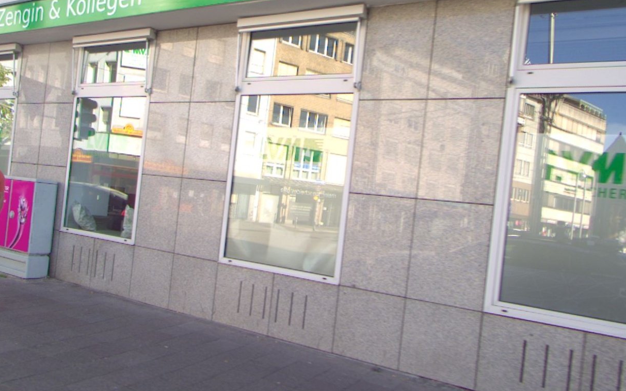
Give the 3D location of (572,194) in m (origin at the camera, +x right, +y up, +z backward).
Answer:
(2.01, 0.01, -4.10)

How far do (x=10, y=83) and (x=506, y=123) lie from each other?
8433 mm

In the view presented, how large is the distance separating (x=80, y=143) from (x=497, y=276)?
5.72m

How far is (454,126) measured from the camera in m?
4.56

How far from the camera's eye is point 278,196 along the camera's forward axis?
5.35 metres

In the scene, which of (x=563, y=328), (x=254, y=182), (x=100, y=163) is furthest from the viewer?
(x=100, y=163)

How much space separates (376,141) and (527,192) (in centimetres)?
137

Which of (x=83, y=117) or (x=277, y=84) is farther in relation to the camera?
(x=83, y=117)

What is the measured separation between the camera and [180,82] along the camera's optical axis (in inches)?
237

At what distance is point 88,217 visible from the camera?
22.4ft

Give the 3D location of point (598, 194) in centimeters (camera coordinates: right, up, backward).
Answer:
(218, 0, -406)

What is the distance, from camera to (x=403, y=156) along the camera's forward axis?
4717 mm

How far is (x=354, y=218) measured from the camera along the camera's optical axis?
491 cm

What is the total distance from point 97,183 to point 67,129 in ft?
2.83

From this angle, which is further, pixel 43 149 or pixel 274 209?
pixel 43 149

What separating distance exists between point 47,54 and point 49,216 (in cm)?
233

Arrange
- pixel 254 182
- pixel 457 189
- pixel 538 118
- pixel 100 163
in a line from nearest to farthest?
pixel 457 189
pixel 254 182
pixel 100 163
pixel 538 118

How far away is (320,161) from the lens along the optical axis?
519 centimetres

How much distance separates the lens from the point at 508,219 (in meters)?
4.32

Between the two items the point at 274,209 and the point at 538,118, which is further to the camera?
the point at 538,118

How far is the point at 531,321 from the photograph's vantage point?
413 cm

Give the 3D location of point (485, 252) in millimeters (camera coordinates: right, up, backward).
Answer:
(1438, -463, -4352)

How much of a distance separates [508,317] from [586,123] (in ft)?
16.0
